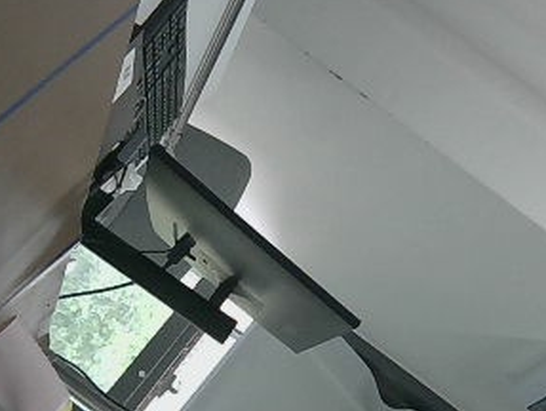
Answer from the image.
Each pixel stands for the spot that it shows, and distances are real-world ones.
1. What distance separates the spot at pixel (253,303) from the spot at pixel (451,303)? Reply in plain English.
5.2 feet or so.
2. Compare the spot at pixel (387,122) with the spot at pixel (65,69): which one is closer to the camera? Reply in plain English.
The spot at pixel (65,69) is closer.
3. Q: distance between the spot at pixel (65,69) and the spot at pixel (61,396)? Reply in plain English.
That's roughly 0.9 feet.
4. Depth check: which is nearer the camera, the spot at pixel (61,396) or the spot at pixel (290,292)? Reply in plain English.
The spot at pixel (61,396) is closer.
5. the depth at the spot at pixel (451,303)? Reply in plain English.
Around 9.0 feet.
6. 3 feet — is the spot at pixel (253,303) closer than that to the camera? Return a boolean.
False
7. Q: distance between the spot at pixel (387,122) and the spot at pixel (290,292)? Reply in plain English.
Around 4.6 feet.
